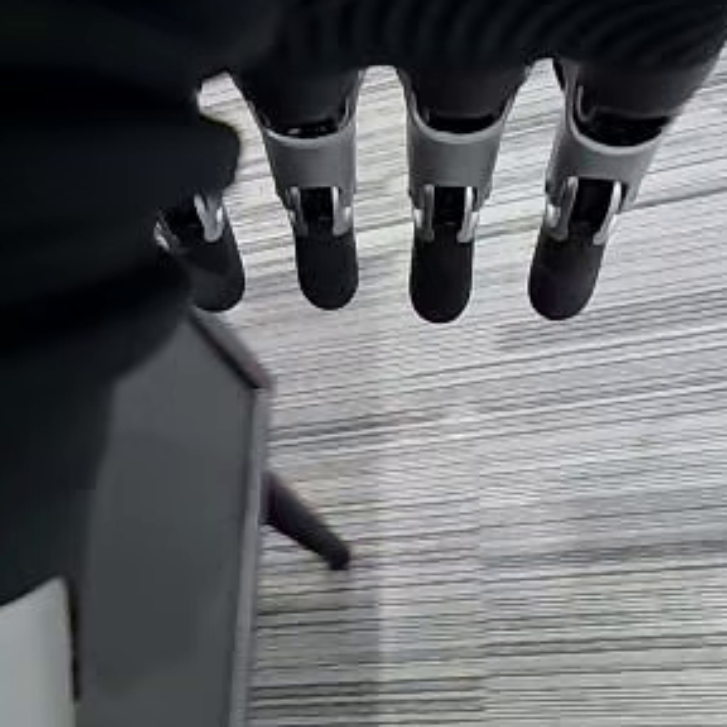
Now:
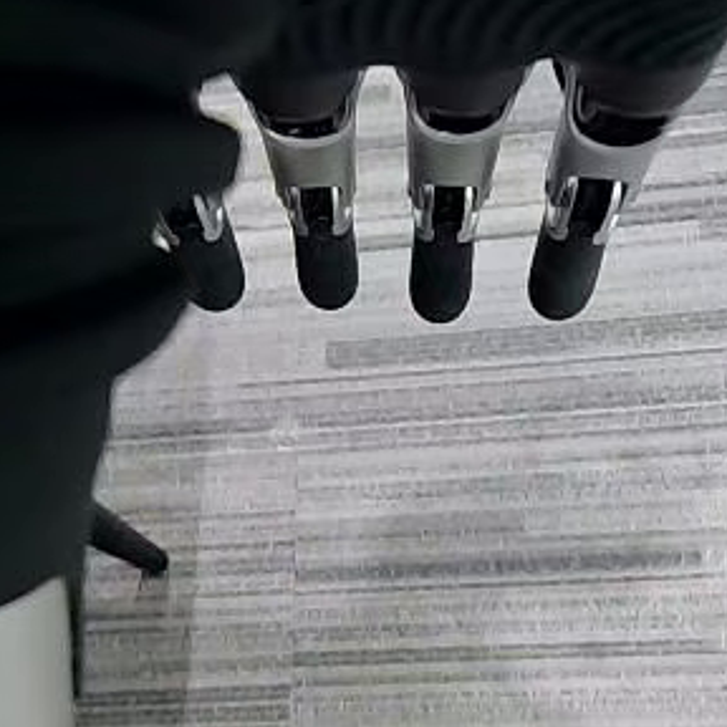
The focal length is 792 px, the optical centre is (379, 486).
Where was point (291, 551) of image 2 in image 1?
[476, 539]
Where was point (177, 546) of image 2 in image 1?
[359, 538]
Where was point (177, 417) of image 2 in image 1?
[350, 411]
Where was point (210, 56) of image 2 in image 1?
on the gripper
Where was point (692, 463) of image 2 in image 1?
out of view
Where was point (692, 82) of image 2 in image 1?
on the gripper
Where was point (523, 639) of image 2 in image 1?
out of view
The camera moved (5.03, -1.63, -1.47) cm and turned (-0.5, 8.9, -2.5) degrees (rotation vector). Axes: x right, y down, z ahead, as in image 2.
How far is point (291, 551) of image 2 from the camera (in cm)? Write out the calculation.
In image 1: (476, 539)
Lens distortion: small
Without the rotation = (476, 539) rotated by (0.5, -8.9, 2.5) degrees = (350, 533)
Parallax in x = 350 - 291 = 59 px
Pixels from centre = 350 - 379 = -29 px
Depth = (focal length · move right - pixels from centre · move ahead) / parallax = (792 · 5.03 - (-29) · (-1.47)) / 59 = (3983.76 - 42.63) / 59 = 3941.13 / 59 = 66.8 cm
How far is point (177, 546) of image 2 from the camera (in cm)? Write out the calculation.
In image 1: (359, 538)
Lens distortion: small
Without the rotation = (359, 538) rotated by (0.5, -8.9, 2.5) degrees = (232, 528)
Parallax in x = 232 - 177 = 55 px
Pixels from centre = 232 - 379 = -147 px
Depth = (focal length · move right - pixels from centre · move ahead) / parallax = (792 · 5.03 - (-147) · (-1.47)) / 55 = (3983.76 - 216.09) / 55 = 3767.67 / 55 = 68.5 cm
